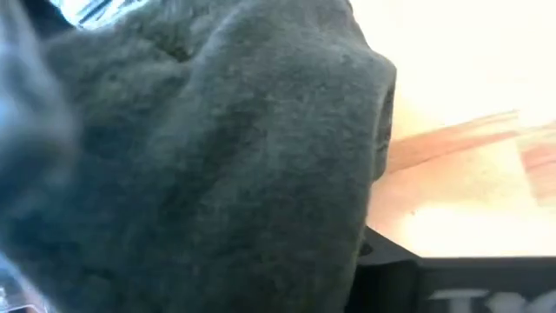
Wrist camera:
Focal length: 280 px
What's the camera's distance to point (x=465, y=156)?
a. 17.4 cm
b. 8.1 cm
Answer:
a. 17.4 cm
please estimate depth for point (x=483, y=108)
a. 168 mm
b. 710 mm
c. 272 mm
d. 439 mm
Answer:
a. 168 mm
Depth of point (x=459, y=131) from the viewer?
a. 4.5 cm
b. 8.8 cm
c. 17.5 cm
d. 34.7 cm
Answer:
c. 17.5 cm
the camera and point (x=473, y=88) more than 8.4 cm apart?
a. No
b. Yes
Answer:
b. Yes
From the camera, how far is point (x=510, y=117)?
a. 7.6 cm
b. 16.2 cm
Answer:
b. 16.2 cm
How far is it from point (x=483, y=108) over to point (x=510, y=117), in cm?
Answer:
1.4 cm.
